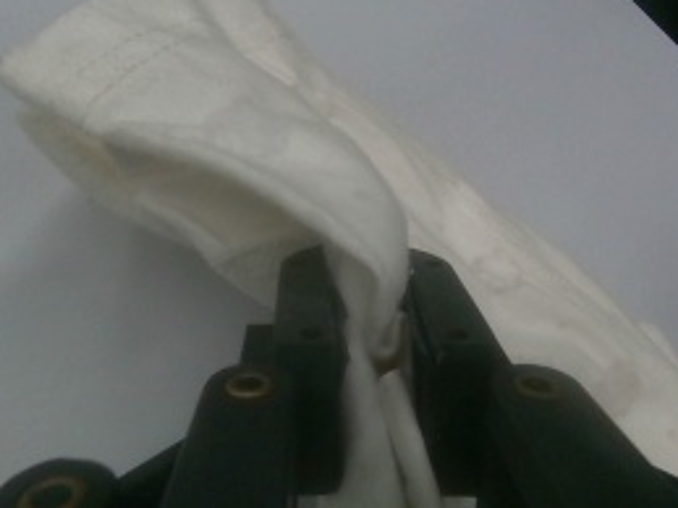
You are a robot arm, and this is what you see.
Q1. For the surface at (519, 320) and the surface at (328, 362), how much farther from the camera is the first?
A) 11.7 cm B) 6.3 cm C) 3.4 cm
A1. B

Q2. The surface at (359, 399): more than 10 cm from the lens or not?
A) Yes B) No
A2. B

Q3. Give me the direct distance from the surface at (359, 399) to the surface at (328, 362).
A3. 1.1 cm.

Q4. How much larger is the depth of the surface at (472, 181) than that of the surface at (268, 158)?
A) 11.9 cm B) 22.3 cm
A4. A

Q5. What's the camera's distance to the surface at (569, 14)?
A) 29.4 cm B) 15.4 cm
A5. A

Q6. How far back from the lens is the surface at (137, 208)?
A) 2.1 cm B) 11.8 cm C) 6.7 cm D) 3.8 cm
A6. B

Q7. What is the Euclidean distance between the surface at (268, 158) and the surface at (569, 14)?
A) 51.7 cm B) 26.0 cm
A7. B

